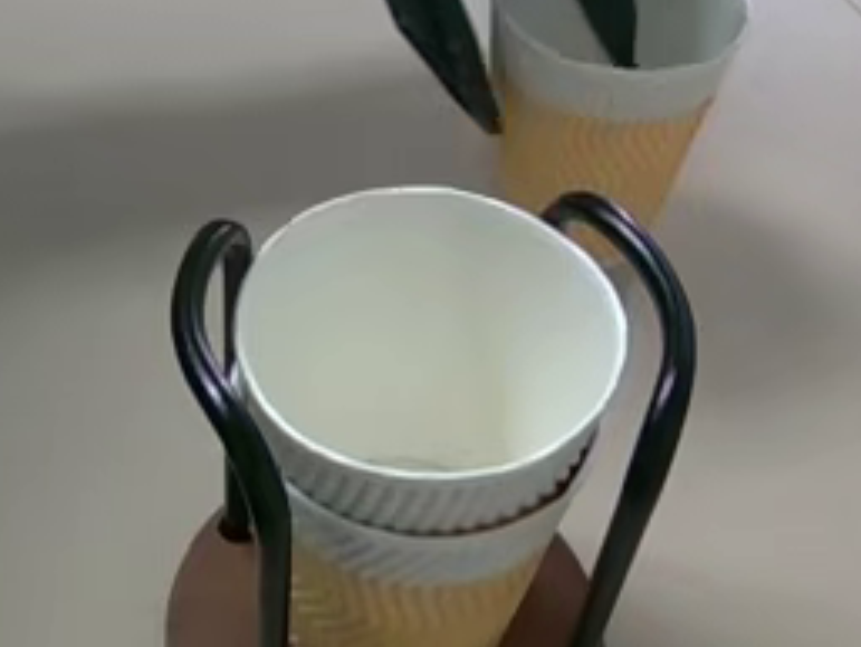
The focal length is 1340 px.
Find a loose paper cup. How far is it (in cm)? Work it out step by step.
Location: (614, 95)
Edge pixels: (490, 73), (725, 73)
Span in pixels = 725 - 490 = 235 px
Actual span ~ 6.3 cm
Depth = focal length * actual span / span in pixels = 1340 * 6.3 / 235 = 35.9 cm
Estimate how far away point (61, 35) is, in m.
0.47
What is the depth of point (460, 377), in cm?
27.7
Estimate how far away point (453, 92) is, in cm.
38.3
